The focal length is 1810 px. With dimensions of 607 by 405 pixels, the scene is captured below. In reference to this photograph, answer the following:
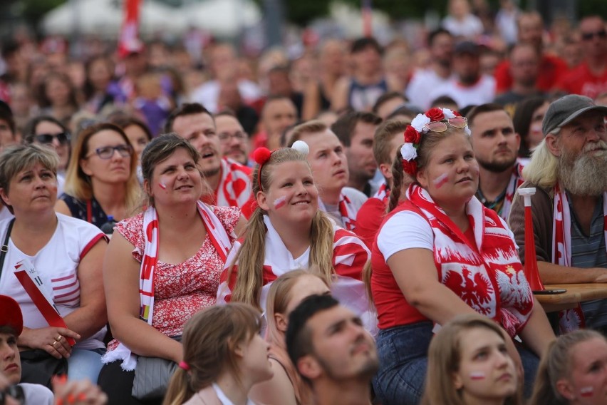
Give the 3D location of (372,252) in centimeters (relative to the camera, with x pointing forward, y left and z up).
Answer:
(952, -36, -26)

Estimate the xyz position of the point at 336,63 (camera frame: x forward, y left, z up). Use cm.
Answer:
(2534, -46, 195)

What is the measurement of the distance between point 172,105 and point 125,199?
10.3 m

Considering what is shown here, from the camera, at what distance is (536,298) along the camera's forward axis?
31.5 feet

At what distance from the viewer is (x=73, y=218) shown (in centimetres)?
1165

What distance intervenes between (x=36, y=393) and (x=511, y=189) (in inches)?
198

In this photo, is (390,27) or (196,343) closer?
(196,343)

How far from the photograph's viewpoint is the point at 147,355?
1010cm

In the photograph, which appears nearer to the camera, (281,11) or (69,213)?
(69,213)

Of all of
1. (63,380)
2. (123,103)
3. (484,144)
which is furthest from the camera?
(123,103)

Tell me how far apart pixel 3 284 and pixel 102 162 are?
105 inches

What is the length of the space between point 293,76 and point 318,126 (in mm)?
15787

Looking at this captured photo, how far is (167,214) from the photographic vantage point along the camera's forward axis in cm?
1079

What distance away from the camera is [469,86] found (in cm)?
2214

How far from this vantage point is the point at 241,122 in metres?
23.1

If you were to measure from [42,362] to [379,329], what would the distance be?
6.88 ft

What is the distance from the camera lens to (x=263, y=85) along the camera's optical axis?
3117 cm

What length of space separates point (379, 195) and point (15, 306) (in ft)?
11.1

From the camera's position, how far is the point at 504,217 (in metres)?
12.6

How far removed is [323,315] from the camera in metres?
7.54

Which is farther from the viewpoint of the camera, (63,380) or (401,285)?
(401,285)

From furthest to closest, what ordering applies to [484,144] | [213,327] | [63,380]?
[484,144] > [213,327] > [63,380]

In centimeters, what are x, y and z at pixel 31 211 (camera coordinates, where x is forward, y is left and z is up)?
(1125, 169, -6)
